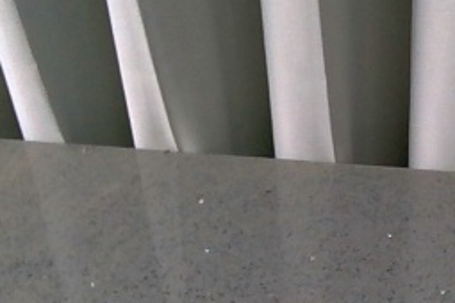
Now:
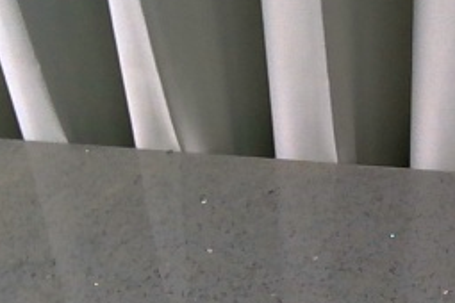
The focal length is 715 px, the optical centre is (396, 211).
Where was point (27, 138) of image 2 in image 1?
[27, 138]
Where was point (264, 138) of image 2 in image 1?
[264, 137]
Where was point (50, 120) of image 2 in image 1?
[48, 120]
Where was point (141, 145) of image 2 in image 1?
[140, 145]
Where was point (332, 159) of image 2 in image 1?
[330, 159]
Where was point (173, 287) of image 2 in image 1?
[171, 288]
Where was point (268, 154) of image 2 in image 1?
[267, 153]
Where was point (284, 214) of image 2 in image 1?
[282, 214]
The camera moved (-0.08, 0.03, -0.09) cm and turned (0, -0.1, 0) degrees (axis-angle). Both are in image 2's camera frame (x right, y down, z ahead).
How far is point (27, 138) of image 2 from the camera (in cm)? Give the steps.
Same point in image 1: (27, 138)
Lens distortion: small
With the camera's turn undone = (27, 138) rotated by (0, 0.1, 0) degrees = (29, 138)
Disparity in x = 29 − 27 = 2 px, too small to triangulate
Estimated depth ≈ 71.1 cm
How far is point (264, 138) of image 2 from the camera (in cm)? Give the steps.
Same point in image 1: (264, 137)
Lens distortion: small
With the camera's turn undone = (264, 137) rotated by (0, 0.1, 0) degrees = (265, 137)
Disparity in x = 265 − 264 = 1 px, too small to triangulate
Estimated depth ≈ 71.3 cm
